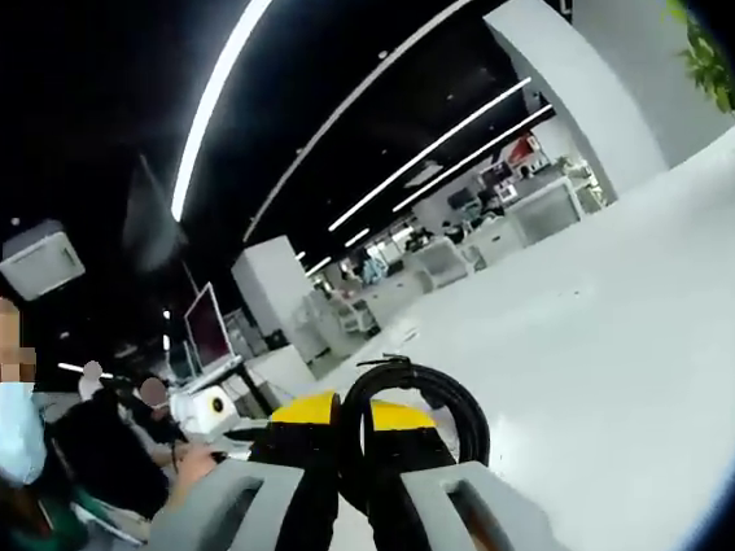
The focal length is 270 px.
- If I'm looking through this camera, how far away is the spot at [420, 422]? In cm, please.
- 8.7 centimeters.
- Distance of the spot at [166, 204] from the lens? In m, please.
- 0.606 meters.
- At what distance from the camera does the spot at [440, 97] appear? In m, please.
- 3.211 meters.
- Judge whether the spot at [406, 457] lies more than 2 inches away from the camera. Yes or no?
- Yes.
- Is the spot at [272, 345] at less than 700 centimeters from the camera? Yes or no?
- Yes.
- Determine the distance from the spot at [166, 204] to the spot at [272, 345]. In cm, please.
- 479.0 centimeters.
